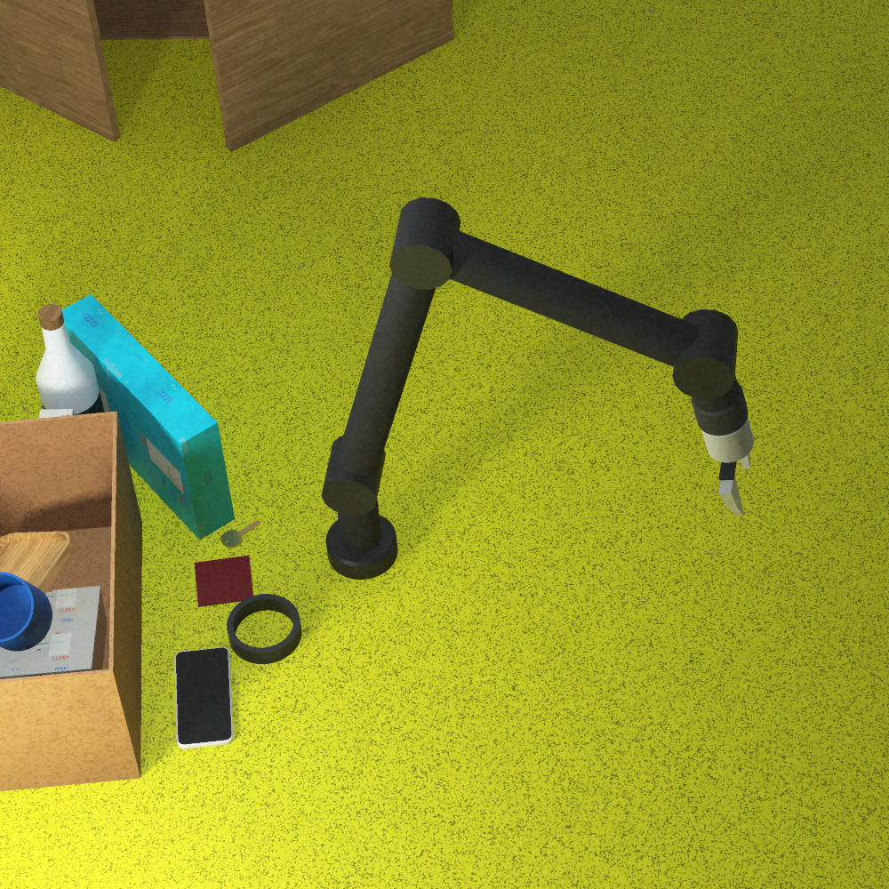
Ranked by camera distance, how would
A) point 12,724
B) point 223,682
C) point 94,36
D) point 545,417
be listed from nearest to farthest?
point 12,724
point 223,682
point 545,417
point 94,36

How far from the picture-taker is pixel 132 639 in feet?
9.285

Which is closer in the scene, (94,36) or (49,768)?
(49,768)

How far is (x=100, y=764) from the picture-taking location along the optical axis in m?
2.763

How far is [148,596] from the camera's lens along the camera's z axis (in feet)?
9.758

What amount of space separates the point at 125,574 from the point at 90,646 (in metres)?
0.098

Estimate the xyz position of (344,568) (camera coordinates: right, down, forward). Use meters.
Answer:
(-0.128, 0.159, 2.962)

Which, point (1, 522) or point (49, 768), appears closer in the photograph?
point (49, 768)

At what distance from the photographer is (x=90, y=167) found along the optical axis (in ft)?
11.548

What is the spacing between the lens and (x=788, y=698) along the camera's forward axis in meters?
2.827

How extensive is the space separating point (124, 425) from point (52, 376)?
141 millimetres

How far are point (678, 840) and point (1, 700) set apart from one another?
80.0 centimetres

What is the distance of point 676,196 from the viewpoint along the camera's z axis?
3.421 metres

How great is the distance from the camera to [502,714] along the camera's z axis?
2.830 meters

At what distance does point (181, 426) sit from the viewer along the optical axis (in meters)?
2.904

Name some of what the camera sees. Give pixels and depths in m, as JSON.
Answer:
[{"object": "phone", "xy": [204, 698], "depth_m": 2.856}, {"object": "box", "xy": [156, 420], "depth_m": 2.919}]

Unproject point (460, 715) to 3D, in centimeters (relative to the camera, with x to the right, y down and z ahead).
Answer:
(1.9, 33.1, 283.2)

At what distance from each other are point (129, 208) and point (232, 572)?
2.375 feet
